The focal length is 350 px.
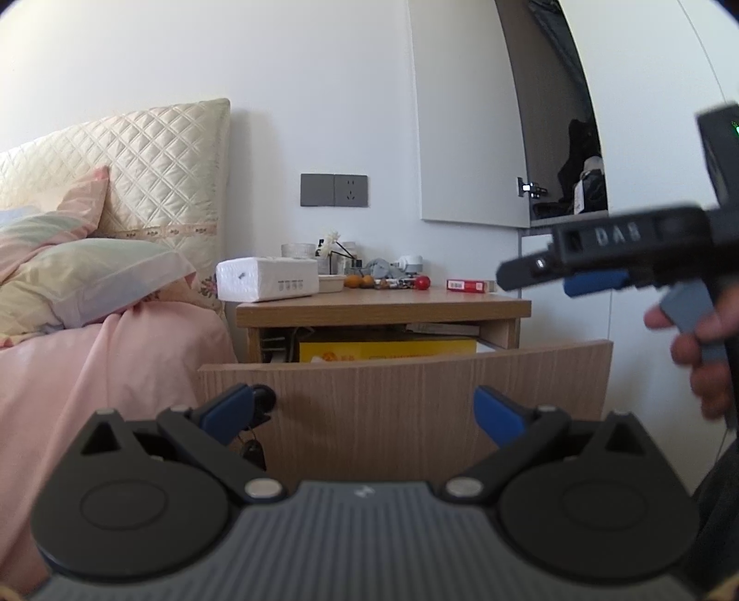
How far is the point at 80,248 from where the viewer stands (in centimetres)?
32.8

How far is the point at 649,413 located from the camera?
1.602 ft

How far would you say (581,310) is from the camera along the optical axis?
2.324ft

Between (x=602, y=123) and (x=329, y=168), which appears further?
(x=329, y=168)

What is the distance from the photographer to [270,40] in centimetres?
73.1

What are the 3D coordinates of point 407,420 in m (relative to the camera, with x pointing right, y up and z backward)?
(0.032, -0.090, -0.259)

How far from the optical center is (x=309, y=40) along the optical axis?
754 mm

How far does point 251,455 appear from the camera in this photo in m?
0.210

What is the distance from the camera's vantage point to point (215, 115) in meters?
0.657

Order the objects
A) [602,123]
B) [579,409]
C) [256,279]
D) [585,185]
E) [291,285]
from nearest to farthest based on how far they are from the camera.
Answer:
[579,409], [256,279], [291,285], [602,123], [585,185]

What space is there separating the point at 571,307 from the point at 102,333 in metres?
0.911

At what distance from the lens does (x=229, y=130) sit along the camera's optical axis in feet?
2.465

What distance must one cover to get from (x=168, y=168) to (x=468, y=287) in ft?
2.215

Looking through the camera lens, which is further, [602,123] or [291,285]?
[602,123]

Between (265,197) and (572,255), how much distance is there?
0.785 metres

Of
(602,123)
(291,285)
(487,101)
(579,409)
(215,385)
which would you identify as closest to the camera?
(215,385)

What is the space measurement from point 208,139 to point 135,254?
384 millimetres

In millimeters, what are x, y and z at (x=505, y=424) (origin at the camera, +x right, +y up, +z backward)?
(47, -40, -105)

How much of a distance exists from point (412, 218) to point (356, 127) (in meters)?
0.288

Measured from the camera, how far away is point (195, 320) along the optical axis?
0.514 metres

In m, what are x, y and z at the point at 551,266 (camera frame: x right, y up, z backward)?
(0.099, 0.022, -0.164)

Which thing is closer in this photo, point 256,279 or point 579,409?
point 579,409

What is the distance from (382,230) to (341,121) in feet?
1.041
